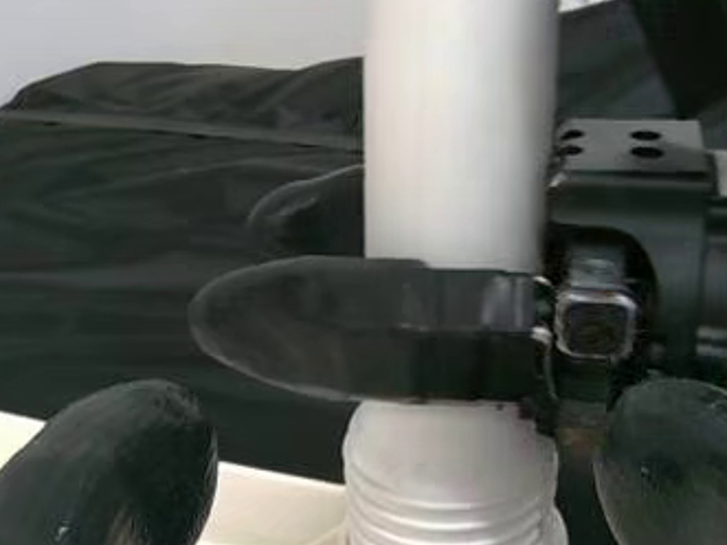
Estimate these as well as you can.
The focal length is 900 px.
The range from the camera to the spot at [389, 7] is 16.6 centimeters.
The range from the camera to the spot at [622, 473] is 9.6 centimeters.
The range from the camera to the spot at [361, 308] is 16.2 centimeters.
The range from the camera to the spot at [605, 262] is 16.0 centimeters.
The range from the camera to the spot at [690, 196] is 15.8 centimeters.
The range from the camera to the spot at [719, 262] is 15.5 centimeters.
